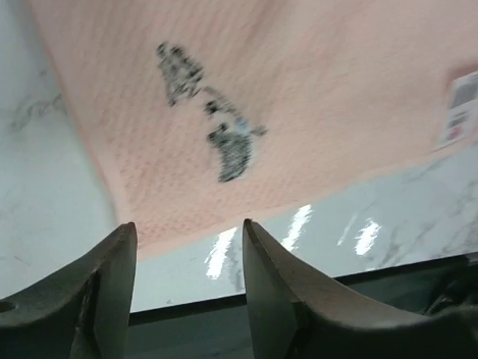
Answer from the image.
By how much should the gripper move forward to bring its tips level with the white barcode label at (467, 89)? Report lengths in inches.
4.6 in
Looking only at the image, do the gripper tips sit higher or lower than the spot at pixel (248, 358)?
Higher
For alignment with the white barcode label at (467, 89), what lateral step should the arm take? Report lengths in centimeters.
Right: 17.0 cm
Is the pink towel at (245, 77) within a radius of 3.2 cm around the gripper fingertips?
Nope
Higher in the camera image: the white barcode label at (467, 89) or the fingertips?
The white barcode label at (467, 89)
